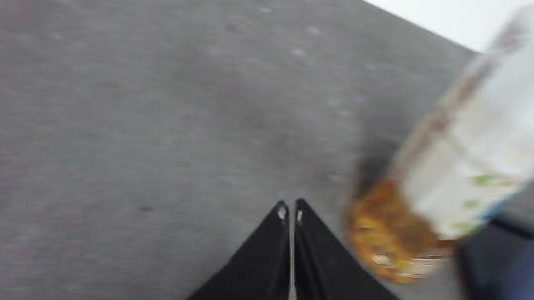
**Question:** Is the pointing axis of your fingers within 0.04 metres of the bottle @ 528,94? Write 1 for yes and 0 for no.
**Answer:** 0

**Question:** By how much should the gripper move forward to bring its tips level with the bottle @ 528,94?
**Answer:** approx. 0.093 metres

